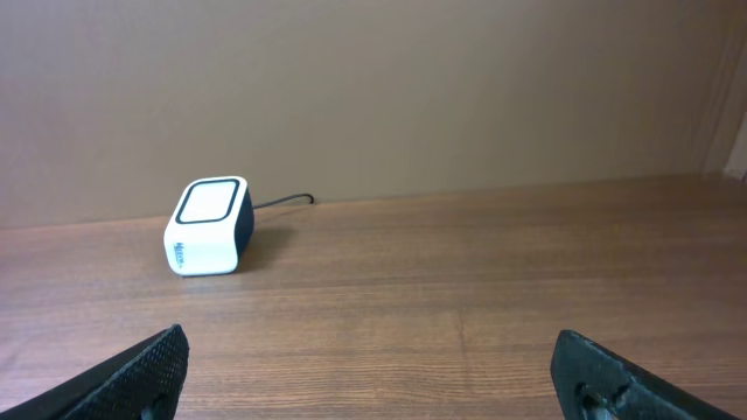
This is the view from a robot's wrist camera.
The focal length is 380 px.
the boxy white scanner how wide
10.8 cm.
